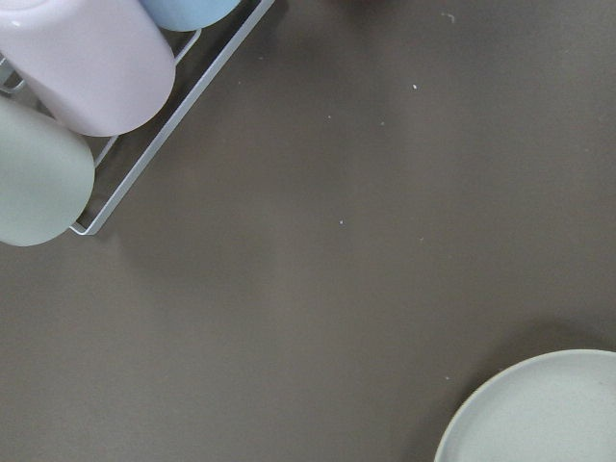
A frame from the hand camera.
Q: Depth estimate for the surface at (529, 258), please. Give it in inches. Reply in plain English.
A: Maybe 13 inches.
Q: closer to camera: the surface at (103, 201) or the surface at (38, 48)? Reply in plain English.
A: Pretty sure it's the surface at (38, 48).
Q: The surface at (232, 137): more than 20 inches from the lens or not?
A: nope
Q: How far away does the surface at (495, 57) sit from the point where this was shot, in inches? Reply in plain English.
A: About 13 inches from the camera.
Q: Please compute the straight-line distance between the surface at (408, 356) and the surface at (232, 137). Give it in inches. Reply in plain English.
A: approx 8 inches
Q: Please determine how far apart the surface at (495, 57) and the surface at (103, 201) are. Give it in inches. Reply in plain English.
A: ~12 inches
